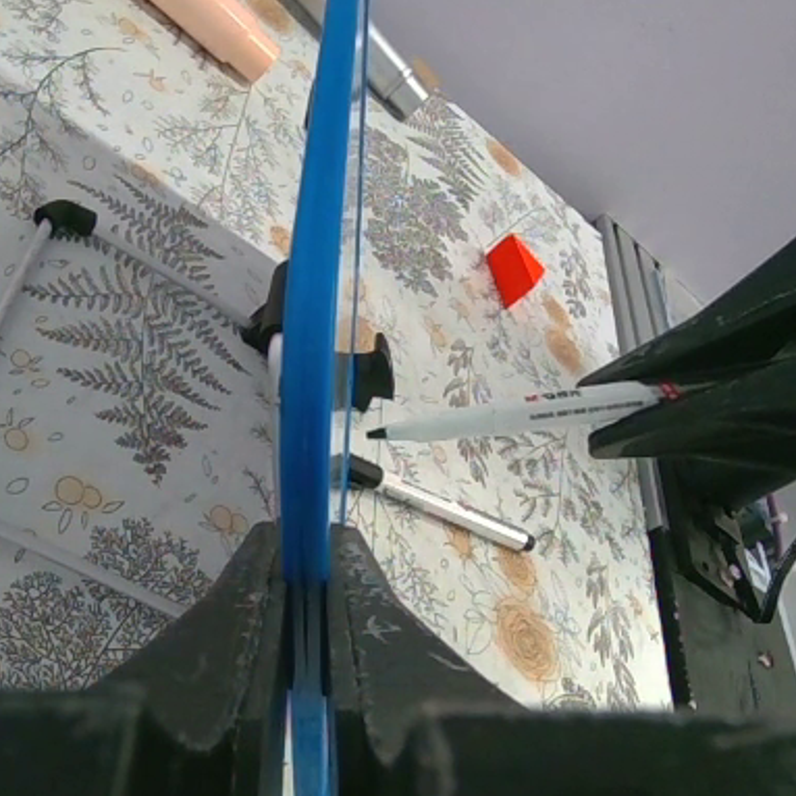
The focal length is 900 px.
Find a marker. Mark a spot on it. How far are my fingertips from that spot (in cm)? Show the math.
Where the fingertips would meet: pixel (305, 546), depth ≈ 14.9 cm
Marker: pixel (574, 408), depth ≈ 24.2 cm
Forward = object depth − fingertip depth = 24.2 − 14.9 = 9.3 cm
Right of the fingertips ≈ 7.1 cm
Down from the fingertips ≈ -2.6 cm
Total distance = √(forward² + right² + down²) = √(9.3² + 7.1² + (-2.6)²) = 12.0 cm
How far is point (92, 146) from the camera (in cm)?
40.1
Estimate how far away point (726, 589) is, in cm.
55.0
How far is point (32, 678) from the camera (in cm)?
25.3
